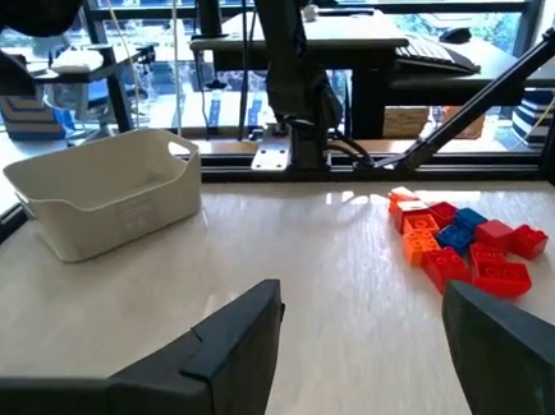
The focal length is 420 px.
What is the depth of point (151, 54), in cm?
233.8
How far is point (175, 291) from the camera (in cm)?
40.6
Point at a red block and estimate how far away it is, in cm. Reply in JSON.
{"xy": [528, 243], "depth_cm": 43.4}
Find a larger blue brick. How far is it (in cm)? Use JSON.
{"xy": [468, 220], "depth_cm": 45.9}
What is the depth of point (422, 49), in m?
0.953
